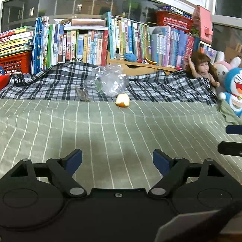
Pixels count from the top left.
Input: If I drew a straight line from the orange peel at (122, 100) to pixel (198, 210), how long would it be?
(a) 39.0 centimetres
(b) 25.1 centimetres
Output: a
Input: I want to know how far the checked blanket at (156, 87) is from the camera.
(a) 37.0 centimetres
(b) 59.3 centimetres
(c) 95.0 centimetres
Output: b
Input: the red crate at (9, 63) further from lens than the green striped bed cover at (100, 130)
(a) Yes
(b) No
Output: a
Input: The small dark scrap at (82, 95) — depth?
(a) 30.1 centimetres
(b) 59.8 centimetres
(c) 42.5 centimetres
(d) 84.4 centimetres
Output: c
Input: Which is the more distant of the doll at (203, 68) and the orange peel at (122, 100)?
(a) the orange peel
(b) the doll
Output: b
Input: Estimate the camera's range to pixel (128, 87).
(a) 15.0 centimetres
(b) 23.0 centimetres
(c) 35.3 centimetres
(d) 54.3 centimetres
Output: d
Input: Range to pixel (18, 23)?
(a) 30.0 centimetres
(b) 53.9 centimetres
(c) 97.0 centimetres
Output: b
Input: Check whether the distance from the camera to pixel (198, 210) is below 3 centimetres.
(a) Yes
(b) No
Output: b
